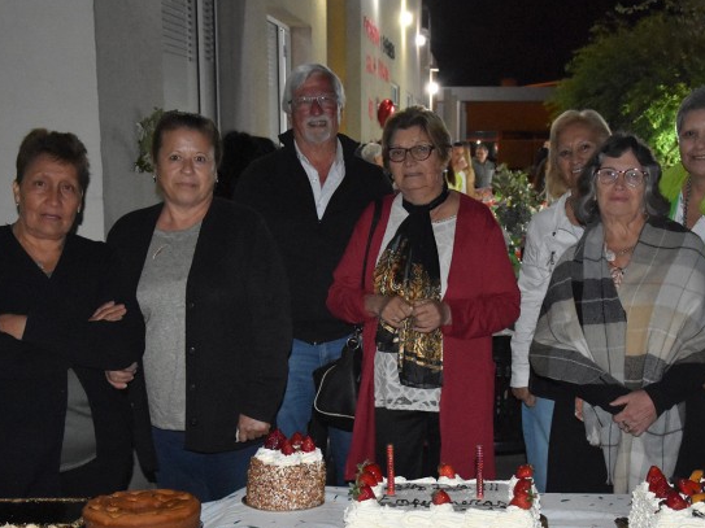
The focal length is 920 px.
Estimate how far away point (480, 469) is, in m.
2.50
